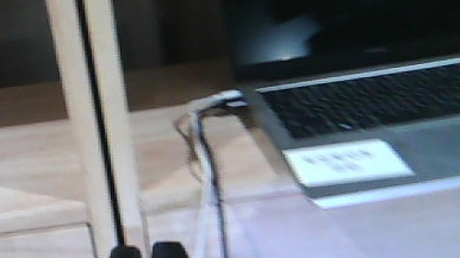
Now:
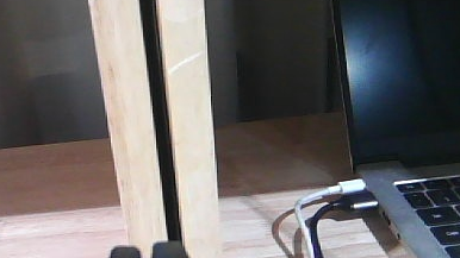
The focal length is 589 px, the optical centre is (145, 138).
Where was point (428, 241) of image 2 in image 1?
[270, 118]
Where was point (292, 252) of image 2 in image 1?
[187, 135]
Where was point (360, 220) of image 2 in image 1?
[233, 115]
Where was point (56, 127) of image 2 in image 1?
[19, 80]
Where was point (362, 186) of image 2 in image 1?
[236, 93]
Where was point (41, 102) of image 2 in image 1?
[6, 59]
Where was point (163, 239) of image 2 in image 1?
[89, 97]
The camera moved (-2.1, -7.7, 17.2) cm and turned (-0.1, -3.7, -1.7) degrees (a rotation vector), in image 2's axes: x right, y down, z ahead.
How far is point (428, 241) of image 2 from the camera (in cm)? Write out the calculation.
Same point in image 1: (270, 118)
Lens distortion: small
Without the rotation = (270, 118) rotated by (0.1, 3.7, 1.7) degrees = (311, 121)
Parallax in y = 121 − 241 = -120 px
Pixels from centre = 121 − 138 = -17 px
Depth = (focal length × move down − pixels from centre × move ahead) / parallax = (589 × (-7.7) − (-17) × 17.2) / (-120) = (-4535.3 − (-292.4)) / (-120) = -4242.9 / (-120) = 35.4 cm
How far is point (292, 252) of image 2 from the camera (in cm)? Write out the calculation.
Same point in image 1: (187, 135)
Lens distortion: small
Without the rotation = (187, 135) rotated by (0.1, 3.7, 1.7) degrees = (226, 136)
Parallax in y = 136 − 252 = -116 px
Pixels from centre = 136 − 138 = -2 px
Depth = (focal length × move down − pixels from centre × move ahead) / parallax = (589 × (-7.7) − (-2) × 17.2) / (-116) = (-4535.3 − (-34.4)) / (-116) = -4500.9 / (-116) = 38.8 cm
